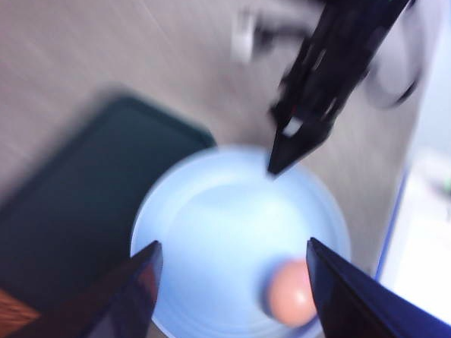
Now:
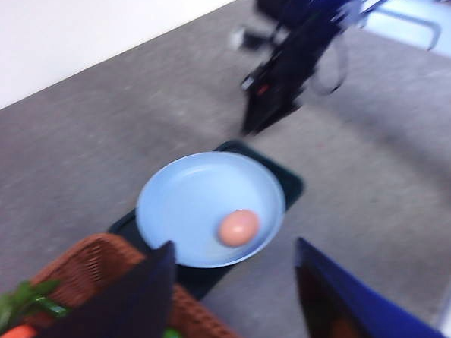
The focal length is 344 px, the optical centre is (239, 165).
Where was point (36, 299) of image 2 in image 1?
out of view
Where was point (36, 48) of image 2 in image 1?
out of view
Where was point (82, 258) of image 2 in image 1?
out of view
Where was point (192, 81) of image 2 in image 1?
[61, 22]
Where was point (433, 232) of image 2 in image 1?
[361, 181]
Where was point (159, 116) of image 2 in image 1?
[18, 73]
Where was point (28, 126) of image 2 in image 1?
out of view
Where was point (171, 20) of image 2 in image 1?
out of view
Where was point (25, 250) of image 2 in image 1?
out of view
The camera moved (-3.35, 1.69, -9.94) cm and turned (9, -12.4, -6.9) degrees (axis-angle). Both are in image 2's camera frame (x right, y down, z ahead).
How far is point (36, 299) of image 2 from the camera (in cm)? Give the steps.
Same point in image 1: out of view, so can't triangulate
Depth by eye ≈ 35.2 cm
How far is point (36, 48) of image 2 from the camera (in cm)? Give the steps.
Same point in image 1: out of view, so can't triangulate
Depth by eye ≈ 69.1 cm
